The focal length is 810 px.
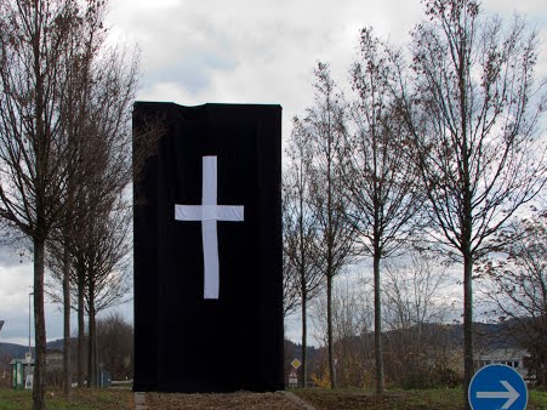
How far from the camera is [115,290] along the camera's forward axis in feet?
91.5

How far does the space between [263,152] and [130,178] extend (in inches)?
250

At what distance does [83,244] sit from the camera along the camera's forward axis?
752 inches

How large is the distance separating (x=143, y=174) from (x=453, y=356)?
125ft

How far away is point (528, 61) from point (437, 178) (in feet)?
7.51

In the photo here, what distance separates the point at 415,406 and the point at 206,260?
9.26m

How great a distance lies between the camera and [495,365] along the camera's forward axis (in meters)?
9.48

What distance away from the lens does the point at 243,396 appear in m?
17.3

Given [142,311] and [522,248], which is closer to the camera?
[142,311]

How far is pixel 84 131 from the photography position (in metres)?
11.6

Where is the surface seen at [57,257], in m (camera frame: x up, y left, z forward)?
(-1.32, 5.44, 20.07)

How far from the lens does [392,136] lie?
15471mm

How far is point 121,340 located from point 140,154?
187 ft

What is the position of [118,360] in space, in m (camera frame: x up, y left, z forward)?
(-12.44, 12.42, 63.32)

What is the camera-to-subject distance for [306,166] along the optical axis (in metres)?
22.3

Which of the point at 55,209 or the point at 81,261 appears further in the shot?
the point at 81,261

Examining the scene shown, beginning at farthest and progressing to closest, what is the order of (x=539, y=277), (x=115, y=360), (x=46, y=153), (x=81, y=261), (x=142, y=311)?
(x=115, y=360)
(x=539, y=277)
(x=81, y=261)
(x=46, y=153)
(x=142, y=311)

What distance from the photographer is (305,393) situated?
18889mm

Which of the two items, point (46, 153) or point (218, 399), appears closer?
point (46, 153)

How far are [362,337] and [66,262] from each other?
137ft

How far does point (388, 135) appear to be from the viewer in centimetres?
1560

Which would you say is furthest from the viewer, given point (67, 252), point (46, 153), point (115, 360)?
point (115, 360)

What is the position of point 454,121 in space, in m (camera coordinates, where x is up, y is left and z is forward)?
(1.33, -2.92, 13.63)
